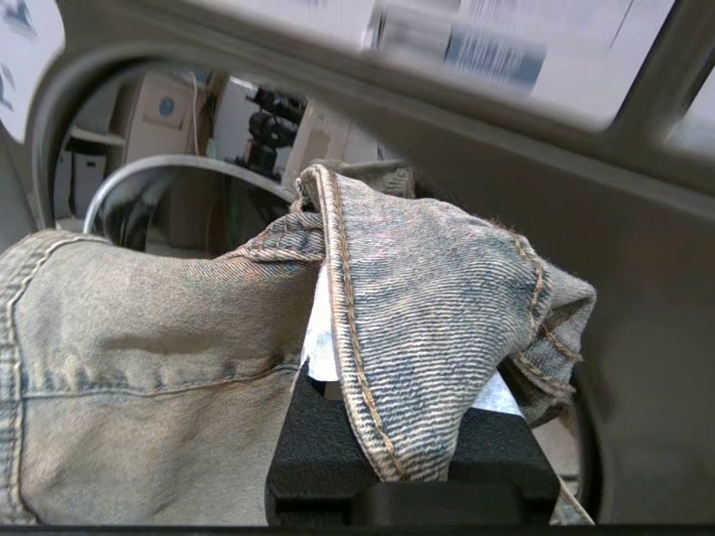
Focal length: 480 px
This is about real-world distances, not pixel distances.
Question: Checking: how far is the spot at 621,30 from the spot at 693,462? Roughly is fine.
Answer: 8 in

Question: Which has the larger distance to the camera, the spot at 670,461 or the spot at 662,95?
Answer: The spot at 670,461

Question: What's the depth to the spot at 685,205? Roughly is fine.
Answer: 7 in

Question: Which is nearest the camera out of the spot at 693,462 and the spot at 550,179?
Answer: The spot at 550,179

Question: Pick the nearer of the spot at 696,454 and the spot at 621,30.
Answer: The spot at 621,30

